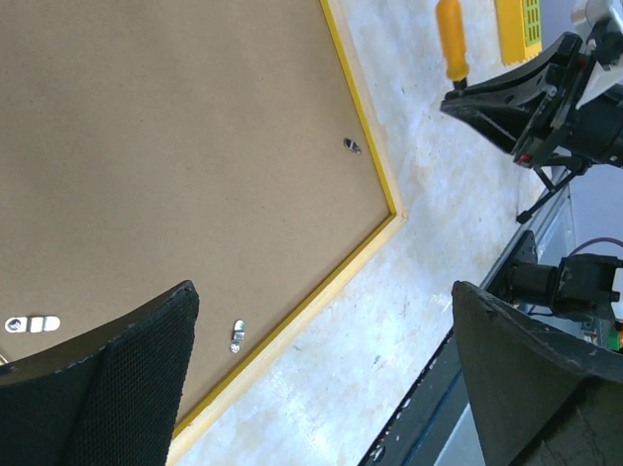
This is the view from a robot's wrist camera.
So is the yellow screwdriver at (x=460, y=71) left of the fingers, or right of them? Right, that's it.
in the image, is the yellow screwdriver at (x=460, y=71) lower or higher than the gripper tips In the image, the yellow screwdriver at (x=460, y=71) appears higher than the gripper tips.
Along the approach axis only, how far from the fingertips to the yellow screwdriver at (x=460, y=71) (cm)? 29.2 cm ahead.
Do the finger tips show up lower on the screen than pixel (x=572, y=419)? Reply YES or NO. NO.
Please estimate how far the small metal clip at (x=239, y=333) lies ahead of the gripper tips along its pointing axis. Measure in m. 0.066 m from the fingertips.
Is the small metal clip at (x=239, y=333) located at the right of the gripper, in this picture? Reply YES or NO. NO.
